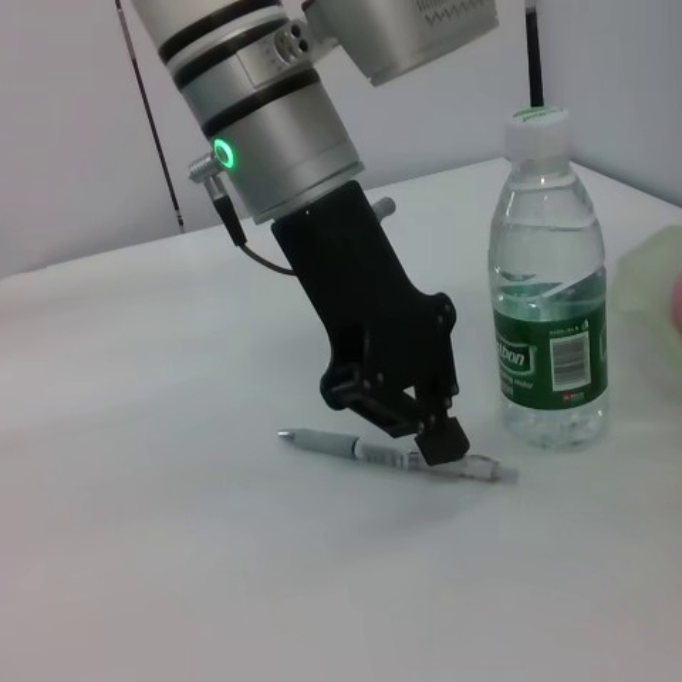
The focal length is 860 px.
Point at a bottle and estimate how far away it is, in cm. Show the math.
Pixel: (547, 273)
Endpoints: (538, 108), (557, 449)
Apparent size = √((557 − 538)² + (449 − 108)²) = 342 px
Physical size ≈ 18.0 cm
Depth = focal length × physical size / apparent size = 860 × 18.0 / 342 = 45.3 cm
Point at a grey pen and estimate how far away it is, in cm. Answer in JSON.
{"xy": [475, 468], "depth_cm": 45.9}
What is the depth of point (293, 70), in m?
0.361
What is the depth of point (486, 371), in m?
0.560
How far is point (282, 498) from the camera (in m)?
0.468
